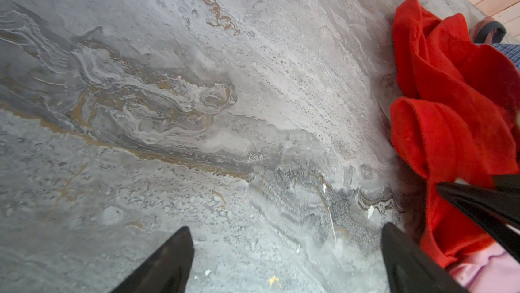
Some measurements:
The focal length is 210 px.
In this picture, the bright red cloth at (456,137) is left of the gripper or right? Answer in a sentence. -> Relative to my fingers, the bright red cloth at (456,137) is on my right.
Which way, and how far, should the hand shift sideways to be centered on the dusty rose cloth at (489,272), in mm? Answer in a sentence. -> I need to move sideways to line up with the dusty rose cloth at (489,272), and the move is 208 mm right.
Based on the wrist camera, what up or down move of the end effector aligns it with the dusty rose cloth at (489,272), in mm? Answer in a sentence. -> Viewed through the wrist-mounted camera, the dusty rose cloth at (489,272) is displaced vertically from the gripper's boresight by 138 mm down.
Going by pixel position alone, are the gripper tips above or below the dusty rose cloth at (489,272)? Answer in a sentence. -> In the picture, the gripper tips are above the dusty rose cloth at (489,272).
